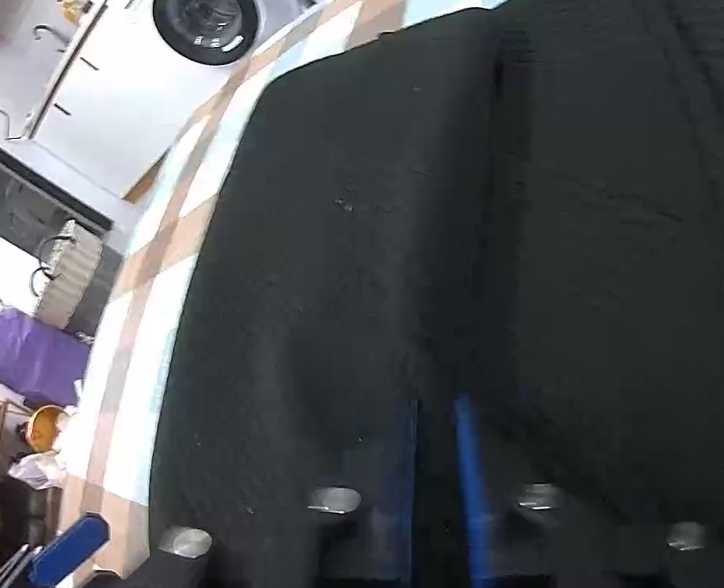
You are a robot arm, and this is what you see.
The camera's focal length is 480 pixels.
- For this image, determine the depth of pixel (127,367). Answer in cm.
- That's 37.7 cm.
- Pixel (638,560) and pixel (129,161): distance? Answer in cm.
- approx 323.3 cm
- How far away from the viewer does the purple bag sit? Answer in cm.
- 131.5 cm.
